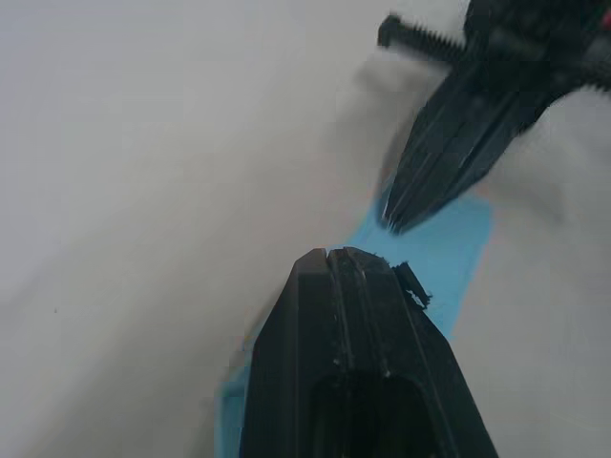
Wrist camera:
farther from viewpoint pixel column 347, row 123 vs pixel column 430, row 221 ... pixel column 347, row 123
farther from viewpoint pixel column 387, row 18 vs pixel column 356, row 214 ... pixel column 387, row 18
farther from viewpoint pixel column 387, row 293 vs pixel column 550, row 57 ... pixel column 550, row 57
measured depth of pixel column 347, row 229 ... 127 mm
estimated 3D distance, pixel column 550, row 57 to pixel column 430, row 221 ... 65 mm
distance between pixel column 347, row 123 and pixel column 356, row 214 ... 45 mm
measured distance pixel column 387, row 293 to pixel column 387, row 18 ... 129 mm
